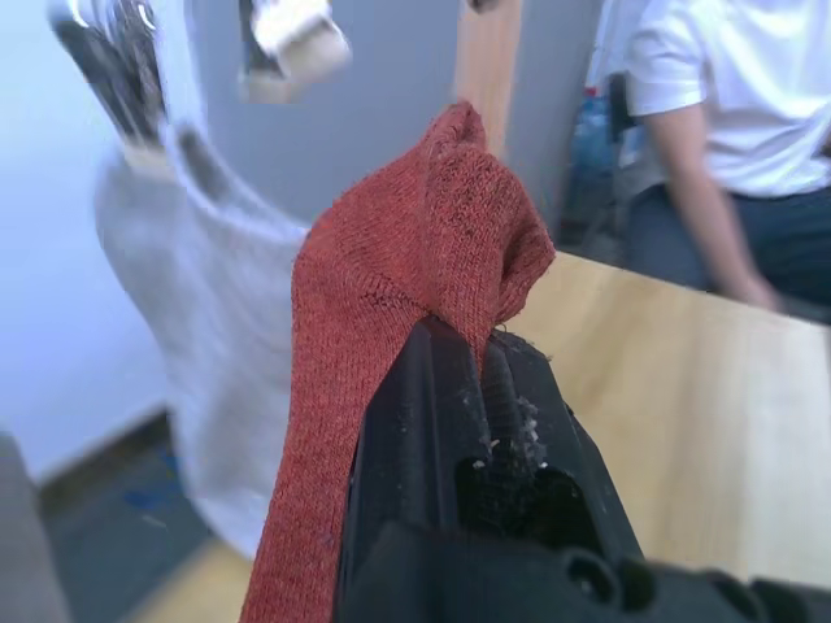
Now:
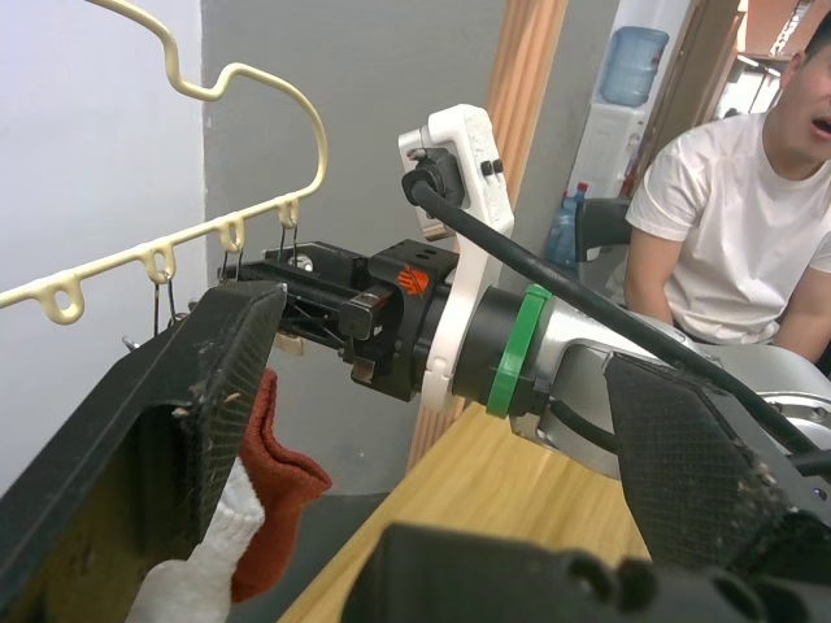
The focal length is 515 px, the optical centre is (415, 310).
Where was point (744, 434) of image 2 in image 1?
on the gripper
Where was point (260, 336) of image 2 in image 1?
on the gripper
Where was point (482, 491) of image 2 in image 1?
hidden
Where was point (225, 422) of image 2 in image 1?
on the gripper
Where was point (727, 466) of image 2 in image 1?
on the gripper
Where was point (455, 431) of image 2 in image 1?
hidden
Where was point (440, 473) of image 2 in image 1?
hidden
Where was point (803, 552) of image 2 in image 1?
on the gripper
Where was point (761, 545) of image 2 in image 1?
on the gripper
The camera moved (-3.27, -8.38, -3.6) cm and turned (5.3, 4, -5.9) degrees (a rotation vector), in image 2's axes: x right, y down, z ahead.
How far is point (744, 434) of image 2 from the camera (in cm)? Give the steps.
Same point in image 1: it moves with the camera, so can't triangulate
Depth ~ 7.1 cm
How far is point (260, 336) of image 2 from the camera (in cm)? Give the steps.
Same point in image 1: it moves with the camera, so can't triangulate
Depth ~ 8.5 cm
